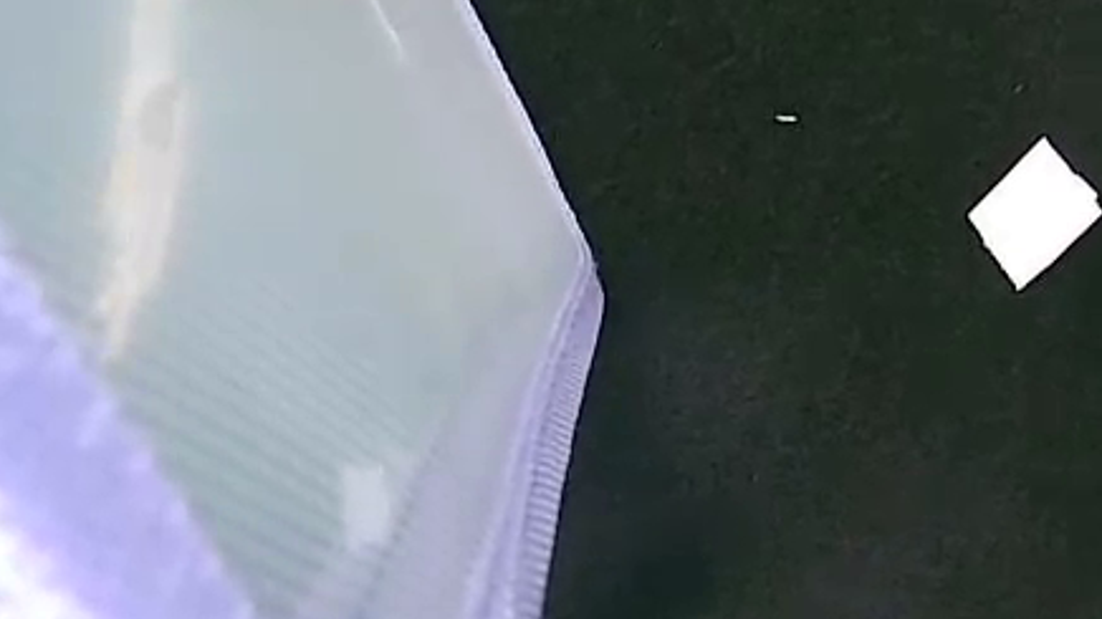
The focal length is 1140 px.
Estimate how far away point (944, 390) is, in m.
0.260
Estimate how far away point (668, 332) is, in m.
0.256
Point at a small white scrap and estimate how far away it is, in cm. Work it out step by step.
Location: (1032, 210)
Opposite edges: (1000, 182), (1067, 250)
Span in the image = sqrt((1067 - 1000)**2 + (250 - 182)**2) = 95 px
Real span ~ 2.2 cm
Distance from the camera = focal length * real span / span in the image = 1140 * 2.2 / 95 = 26.4 cm
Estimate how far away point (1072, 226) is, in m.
0.252
